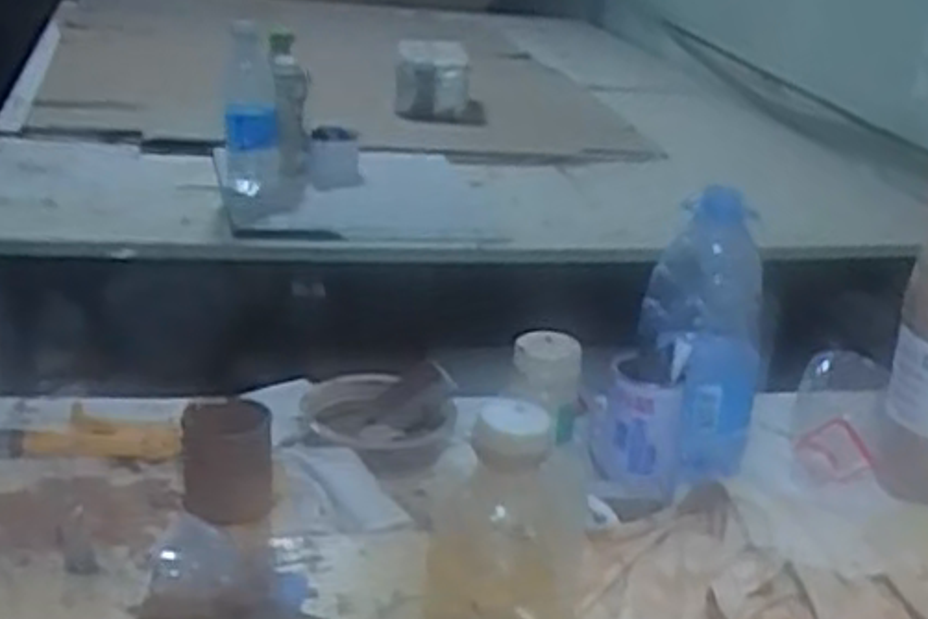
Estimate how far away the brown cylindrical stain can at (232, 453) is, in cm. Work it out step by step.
Edge pixels: (228, 399), (228, 525)
Physical size ≈ 9.2 cm
Size in the image = 525 - 399 = 126 px
Focal length ≈ 1200 px
Distance = focal length * physical size / size in the image = 1200 * 9.2 / 126 = 87.6 cm
